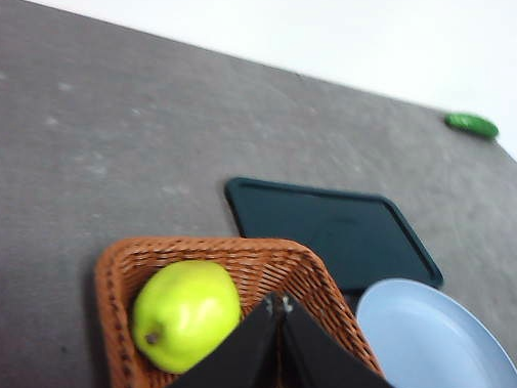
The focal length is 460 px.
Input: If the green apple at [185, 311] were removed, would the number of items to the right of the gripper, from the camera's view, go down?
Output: no
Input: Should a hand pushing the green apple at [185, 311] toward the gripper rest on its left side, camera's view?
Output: yes
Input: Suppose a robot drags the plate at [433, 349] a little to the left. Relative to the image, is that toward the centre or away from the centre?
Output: toward the centre
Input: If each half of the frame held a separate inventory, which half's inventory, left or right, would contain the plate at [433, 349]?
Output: right
